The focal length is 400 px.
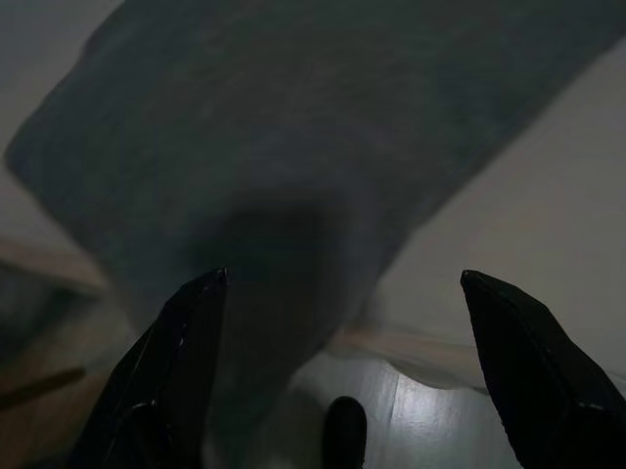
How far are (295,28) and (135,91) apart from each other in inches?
3.13

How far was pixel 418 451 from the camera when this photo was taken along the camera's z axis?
29.07 inches

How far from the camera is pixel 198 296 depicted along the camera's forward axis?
9.0 centimetres

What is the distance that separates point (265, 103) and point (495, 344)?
12.4cm

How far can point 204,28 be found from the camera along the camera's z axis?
0.18 m

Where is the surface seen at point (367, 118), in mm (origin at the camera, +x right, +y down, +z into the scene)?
(24, -47, 165)

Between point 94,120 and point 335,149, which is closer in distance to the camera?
point 335,149

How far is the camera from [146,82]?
0.601ft

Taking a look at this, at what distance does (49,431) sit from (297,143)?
1.01 m

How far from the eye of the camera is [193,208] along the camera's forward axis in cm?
16.0

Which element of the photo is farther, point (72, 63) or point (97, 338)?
point (97, 338)

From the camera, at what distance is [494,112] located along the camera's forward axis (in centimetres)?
18.5

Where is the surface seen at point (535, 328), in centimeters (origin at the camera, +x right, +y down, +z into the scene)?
(4.5, 2.0, 7.9)

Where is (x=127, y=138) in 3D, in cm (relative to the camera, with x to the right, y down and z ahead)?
(-8.2, -4.2, 18.0)

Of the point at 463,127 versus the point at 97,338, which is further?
the point at 97,338

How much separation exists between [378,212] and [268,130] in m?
0.06

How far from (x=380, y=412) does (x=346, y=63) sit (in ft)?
2.48

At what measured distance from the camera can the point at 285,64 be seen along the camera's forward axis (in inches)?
6.54

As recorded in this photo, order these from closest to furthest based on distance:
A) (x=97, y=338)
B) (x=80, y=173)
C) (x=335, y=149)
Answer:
(x=335, y=149), (x=80, y=173), (x=97, y=338)

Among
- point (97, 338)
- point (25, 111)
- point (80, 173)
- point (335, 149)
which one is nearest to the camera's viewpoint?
point (335, 149)

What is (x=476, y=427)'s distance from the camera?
732mm

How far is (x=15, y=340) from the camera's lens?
0.94 m

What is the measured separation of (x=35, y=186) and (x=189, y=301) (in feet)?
0.59
